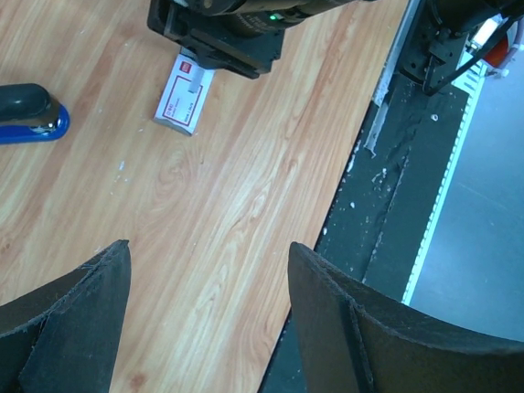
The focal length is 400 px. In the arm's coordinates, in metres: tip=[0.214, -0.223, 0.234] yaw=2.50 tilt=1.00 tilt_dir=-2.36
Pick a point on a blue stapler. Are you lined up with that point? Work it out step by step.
Blue stapler: at (12, 113)
Spot straight below the gripper: (154, 243)
Gap right in the picture ≈ -0.113 m
Gap up in the picture ≈ 0.094 m
Picture right, in the arm's axes = (cos(yaw), sin(yaw)) = (cos(2.50), sin(2.50)) = (-0.801, 0.598)
Picture up, in the arm's axes = (-sin(yaw), cos(yaw)) = (-0.598, -0.801)
Move = gap right * picture right + gap up * picture up = -0.113 * (-0.801, 0.598) + 0.094 * (-0.598, -0.801) = (0.034, -0.143) m
Target = tip + move = (0.214, -0.223) + (0.034, -0.143) = (0.248, -0.366) m
Distance to move = sqrt(0.034^2 + (-0.143)^2) = 0.147 m
Lined up (within 0.02 m)? 0.147 >= 0.02, so no
